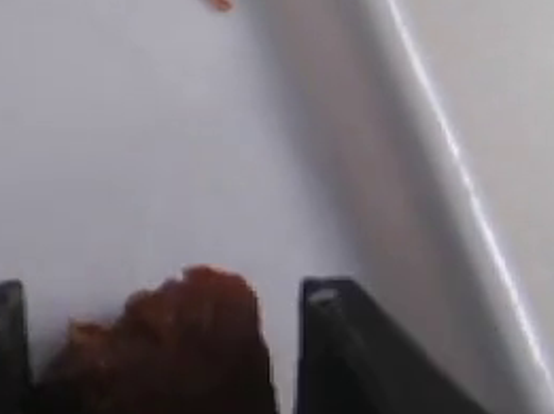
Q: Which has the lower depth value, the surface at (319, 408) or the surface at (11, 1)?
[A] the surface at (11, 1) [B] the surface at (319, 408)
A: B
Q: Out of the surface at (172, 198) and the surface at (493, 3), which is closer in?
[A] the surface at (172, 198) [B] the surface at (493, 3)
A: A
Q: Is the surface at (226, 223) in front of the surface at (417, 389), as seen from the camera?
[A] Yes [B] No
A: B
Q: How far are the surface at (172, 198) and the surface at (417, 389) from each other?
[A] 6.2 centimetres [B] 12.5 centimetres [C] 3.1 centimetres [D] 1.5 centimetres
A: A
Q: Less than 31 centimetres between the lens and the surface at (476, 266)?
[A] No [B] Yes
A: B
